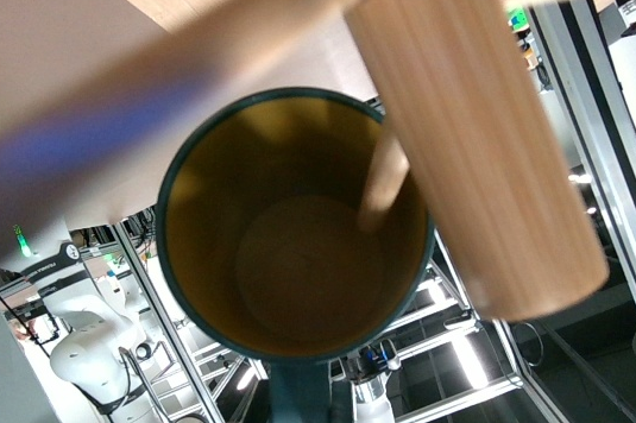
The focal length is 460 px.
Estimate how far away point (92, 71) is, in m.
0.545
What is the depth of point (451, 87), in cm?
7.2
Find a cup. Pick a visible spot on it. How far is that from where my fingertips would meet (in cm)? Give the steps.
Where the fingertips would meet: at (304, 422), depth ≈ 16.4 cm
Cup: at (270, 264), depth ≈ 16.8 cm
Forward = object depth − fingertip depth = 16.8 − 16.4 = 0.4 cm
Right of the fingertips ≈ -1.2 cm
Down from the fingertips ≈ -5.7 cm
Distance = √(forward² + right² + down²) = √(0.4² + (-1.2)² + (-5.7)²) = 5.8 cm
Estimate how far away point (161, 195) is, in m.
0.120
